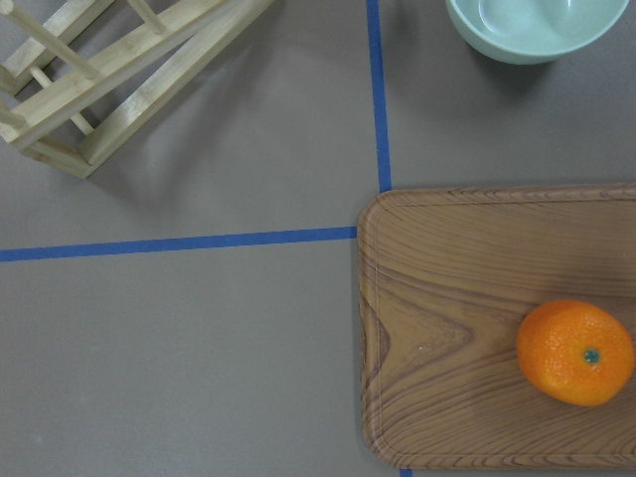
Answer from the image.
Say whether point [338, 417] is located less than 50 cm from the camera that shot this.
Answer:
yes
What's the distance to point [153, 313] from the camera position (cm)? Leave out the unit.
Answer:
37.9
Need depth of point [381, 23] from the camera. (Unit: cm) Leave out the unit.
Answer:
38.8
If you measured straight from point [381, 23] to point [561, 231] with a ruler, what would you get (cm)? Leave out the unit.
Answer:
22.3
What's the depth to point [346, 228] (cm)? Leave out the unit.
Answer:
37.6
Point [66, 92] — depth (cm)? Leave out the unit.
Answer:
30.4
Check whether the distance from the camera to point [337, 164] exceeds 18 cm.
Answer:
yes
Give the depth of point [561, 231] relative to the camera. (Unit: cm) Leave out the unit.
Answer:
35.4
